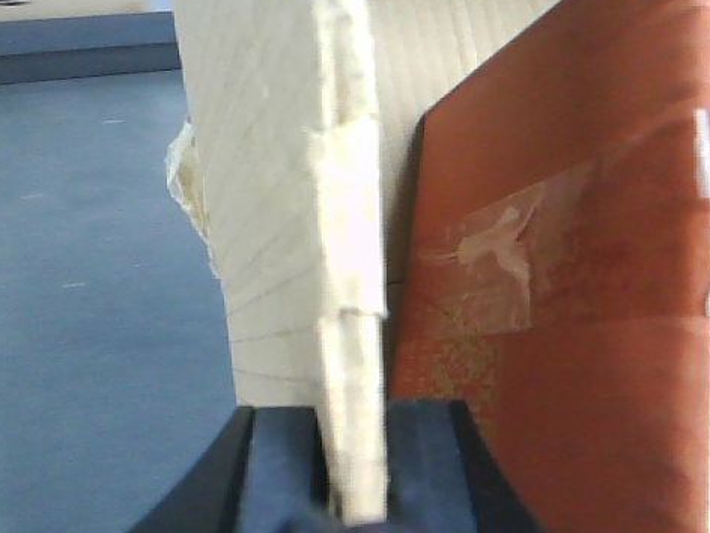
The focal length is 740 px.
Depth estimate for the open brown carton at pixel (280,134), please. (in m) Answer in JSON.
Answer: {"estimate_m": 0.101}
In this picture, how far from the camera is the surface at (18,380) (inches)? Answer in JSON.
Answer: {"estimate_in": 22.5}
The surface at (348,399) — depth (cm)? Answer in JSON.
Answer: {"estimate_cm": 8.6}
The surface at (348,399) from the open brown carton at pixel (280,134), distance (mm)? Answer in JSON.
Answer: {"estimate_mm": 38}
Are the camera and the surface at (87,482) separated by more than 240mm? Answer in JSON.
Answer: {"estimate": true}
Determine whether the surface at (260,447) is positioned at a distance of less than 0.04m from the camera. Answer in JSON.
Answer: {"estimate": false}
